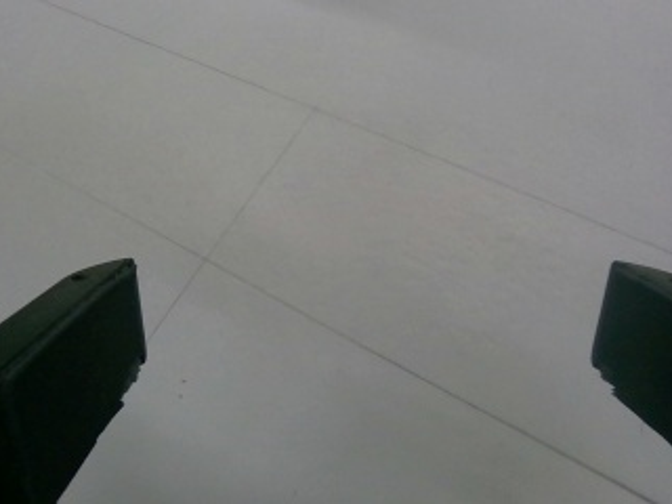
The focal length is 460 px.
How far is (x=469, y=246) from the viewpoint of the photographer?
7.59 inches

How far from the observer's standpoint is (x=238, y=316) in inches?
7.32

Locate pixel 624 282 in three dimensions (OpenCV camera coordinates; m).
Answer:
(0.052, 0.006, 0.084)

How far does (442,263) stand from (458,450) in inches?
2.81

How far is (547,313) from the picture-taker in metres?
0.180

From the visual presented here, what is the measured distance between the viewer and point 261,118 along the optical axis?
22.6cm

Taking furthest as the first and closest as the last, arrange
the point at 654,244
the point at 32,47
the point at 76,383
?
the point at 32,47
the point at 654,244
the point at 76,383

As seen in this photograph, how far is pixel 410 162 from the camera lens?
211 mm

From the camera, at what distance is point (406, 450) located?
16.3cm

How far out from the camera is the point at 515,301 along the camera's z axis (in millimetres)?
183

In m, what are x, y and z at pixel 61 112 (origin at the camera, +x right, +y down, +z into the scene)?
(-0.145, -0.074, 0.235)

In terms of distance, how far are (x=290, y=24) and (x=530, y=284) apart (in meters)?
0.186

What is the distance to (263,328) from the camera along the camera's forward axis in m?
0.183

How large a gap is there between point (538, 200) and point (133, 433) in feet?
0.624

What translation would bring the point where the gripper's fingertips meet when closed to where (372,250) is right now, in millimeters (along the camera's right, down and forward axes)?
(9, -7, 82)

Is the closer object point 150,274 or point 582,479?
point 582,479

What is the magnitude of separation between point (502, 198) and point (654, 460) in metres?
0.110

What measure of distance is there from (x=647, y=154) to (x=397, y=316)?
0.447 feet

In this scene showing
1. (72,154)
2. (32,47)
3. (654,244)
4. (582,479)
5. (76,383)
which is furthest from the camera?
(32,47)

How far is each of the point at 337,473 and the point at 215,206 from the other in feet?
0.402

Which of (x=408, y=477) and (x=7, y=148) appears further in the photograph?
(x=7, y=148)

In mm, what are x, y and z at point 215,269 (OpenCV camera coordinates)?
(-52, 8, 195)

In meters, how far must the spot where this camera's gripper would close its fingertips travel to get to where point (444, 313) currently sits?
0.081

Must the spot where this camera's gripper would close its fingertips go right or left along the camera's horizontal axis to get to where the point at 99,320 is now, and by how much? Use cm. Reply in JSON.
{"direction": "left", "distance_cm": 4.5}

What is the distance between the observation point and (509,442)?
16.2 centimetres

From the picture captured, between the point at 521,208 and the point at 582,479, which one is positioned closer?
the point at 582,479

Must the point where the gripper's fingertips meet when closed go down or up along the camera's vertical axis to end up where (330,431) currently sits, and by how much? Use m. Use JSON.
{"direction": "down", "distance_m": 0.059}
